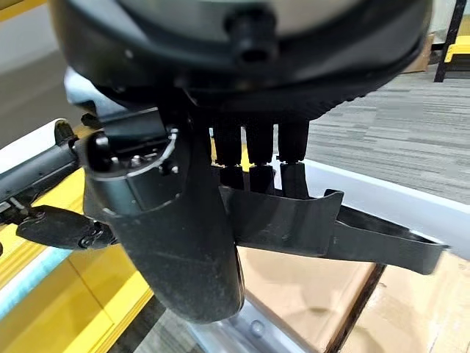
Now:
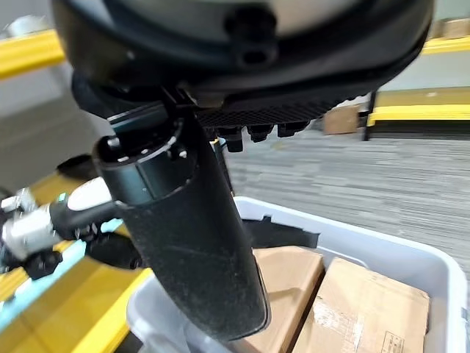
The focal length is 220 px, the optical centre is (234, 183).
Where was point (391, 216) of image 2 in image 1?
[463, 179]
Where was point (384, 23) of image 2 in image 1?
on the gripper
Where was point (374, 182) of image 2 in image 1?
[445, 135]
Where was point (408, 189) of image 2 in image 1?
out of view
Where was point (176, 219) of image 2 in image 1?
on the gripper
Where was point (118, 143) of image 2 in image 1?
on the gripper
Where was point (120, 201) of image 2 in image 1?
on the gripper
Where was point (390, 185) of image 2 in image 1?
[466, 140]
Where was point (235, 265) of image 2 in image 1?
on the gripper
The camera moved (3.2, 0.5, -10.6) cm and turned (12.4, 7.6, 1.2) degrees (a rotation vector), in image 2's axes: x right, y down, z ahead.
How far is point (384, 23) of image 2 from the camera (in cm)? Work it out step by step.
Same point in image 1: it moves with the camera, so can't triangulate
Depth ≈ 4.2 cm
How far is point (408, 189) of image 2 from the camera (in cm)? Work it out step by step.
Same point in image 1: out of view, so can't triangulate
Depth ≈ 118.0 cm
